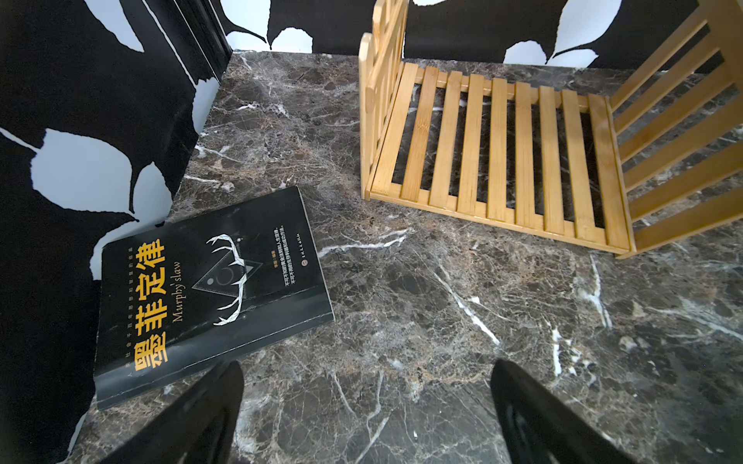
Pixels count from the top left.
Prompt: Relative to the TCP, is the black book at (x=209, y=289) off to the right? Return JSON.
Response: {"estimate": false}

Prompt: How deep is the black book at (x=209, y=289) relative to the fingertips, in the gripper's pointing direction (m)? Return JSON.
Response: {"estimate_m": 0.141}

